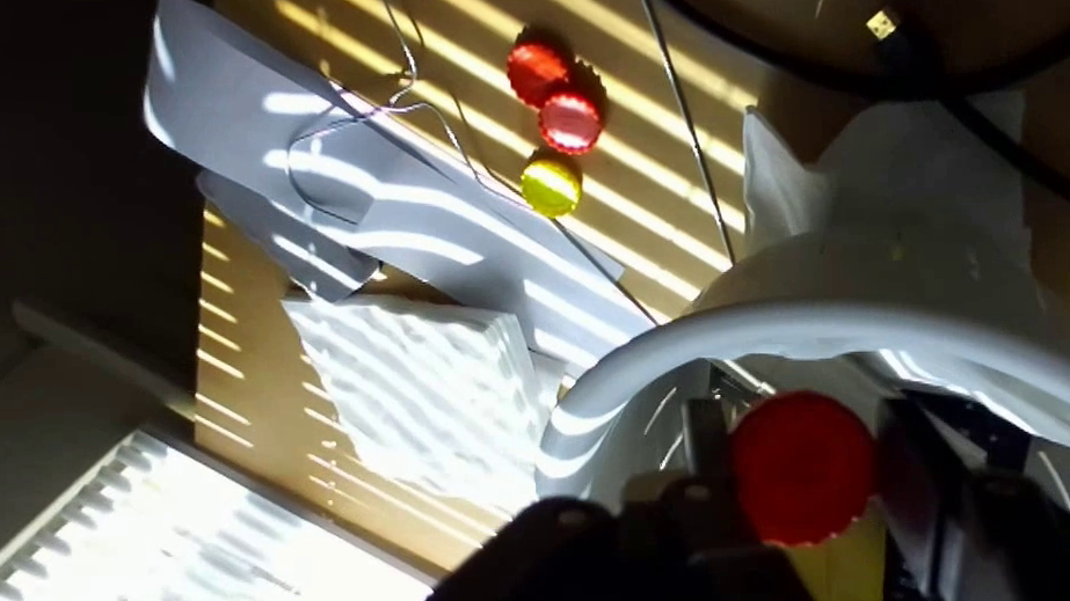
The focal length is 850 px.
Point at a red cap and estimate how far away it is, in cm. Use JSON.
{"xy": [567, 114], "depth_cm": 41.0}
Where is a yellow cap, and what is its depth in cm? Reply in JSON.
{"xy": [551, 177], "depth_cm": 43.9}
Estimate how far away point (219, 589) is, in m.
0.69
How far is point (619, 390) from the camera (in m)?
0.30
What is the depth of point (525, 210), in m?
0.46
